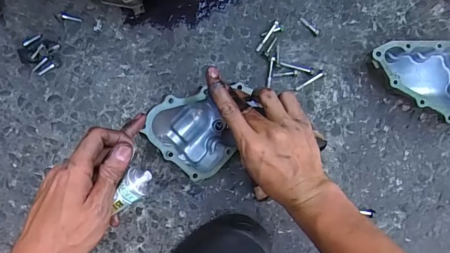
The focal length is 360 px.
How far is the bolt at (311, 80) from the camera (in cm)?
52.0
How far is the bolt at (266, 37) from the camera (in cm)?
51.9
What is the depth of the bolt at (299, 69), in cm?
52.1
